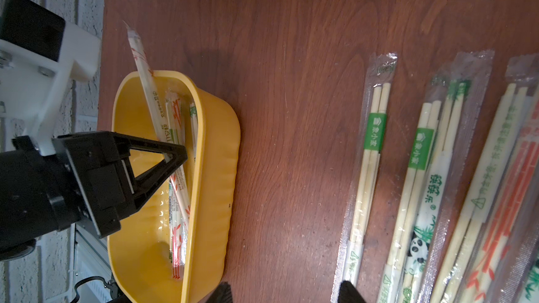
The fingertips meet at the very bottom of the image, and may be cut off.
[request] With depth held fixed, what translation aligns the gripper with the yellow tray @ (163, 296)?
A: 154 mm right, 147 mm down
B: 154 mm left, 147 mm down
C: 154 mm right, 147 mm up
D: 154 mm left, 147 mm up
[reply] B
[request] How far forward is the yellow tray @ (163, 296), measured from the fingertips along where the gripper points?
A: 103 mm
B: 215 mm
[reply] A
